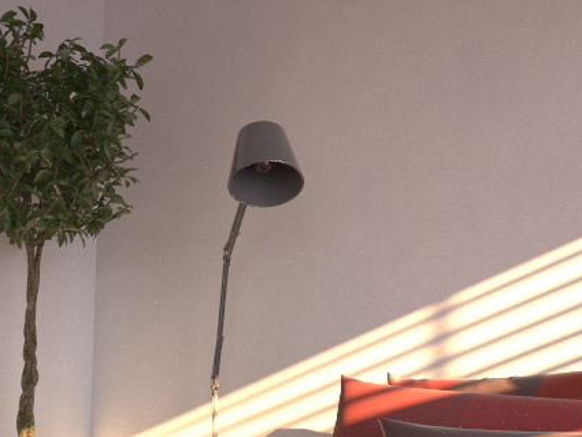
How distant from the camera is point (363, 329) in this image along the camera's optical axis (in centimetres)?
362

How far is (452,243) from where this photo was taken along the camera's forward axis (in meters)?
3.45

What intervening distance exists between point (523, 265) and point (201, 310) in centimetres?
122

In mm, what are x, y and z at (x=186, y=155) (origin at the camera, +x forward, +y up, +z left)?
(4183, 209, 352)

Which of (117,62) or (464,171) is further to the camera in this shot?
(117,62)

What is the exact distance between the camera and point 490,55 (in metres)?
3.44

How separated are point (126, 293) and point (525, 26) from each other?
5.66 feet

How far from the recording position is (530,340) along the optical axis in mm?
3248

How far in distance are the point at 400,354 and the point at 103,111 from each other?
3.66ft

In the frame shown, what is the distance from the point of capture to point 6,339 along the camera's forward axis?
4122 millimetres

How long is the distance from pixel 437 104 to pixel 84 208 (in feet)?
3.62

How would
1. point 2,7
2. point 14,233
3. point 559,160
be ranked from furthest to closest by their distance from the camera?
point 2,7 > point 14,233 > point 559,160

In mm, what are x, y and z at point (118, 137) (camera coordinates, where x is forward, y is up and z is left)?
(3977, 254, 553)

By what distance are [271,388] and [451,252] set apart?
78cm

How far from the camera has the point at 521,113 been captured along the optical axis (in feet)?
11.0

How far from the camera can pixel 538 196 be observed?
328cm

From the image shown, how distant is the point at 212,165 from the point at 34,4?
85cm

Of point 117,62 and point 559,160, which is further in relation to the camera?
point 117,62

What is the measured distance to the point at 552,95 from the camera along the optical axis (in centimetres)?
329

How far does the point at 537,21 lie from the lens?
335 cm

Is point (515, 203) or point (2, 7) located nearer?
point (515, 203)

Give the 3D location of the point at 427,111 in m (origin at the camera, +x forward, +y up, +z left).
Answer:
(3.55, 0.30, -0.39)

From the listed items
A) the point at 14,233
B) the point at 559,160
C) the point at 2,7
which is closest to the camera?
the point at 559,160
